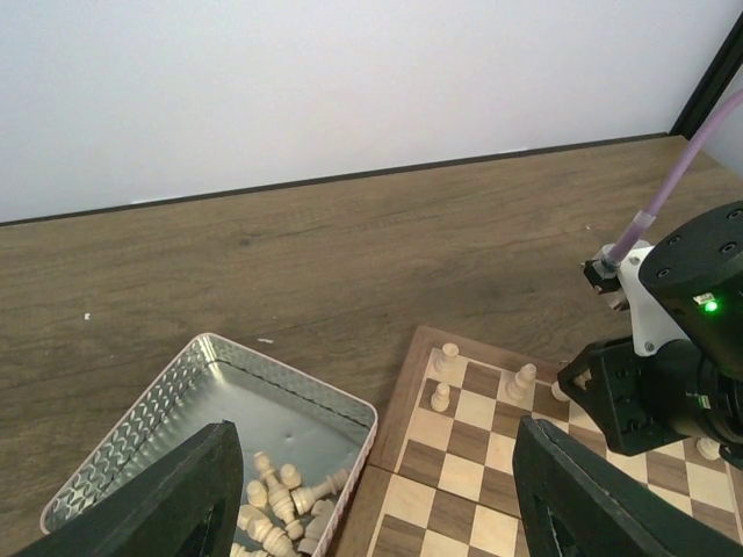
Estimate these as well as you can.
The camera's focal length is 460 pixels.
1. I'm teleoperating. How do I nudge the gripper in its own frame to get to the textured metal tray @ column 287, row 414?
Left 3.0 in / down 7.7 in / forward 9.2 in.
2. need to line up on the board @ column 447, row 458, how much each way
Right 2.1 in / down 7.9 in.
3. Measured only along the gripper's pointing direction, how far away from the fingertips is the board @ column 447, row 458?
~7.5 in.
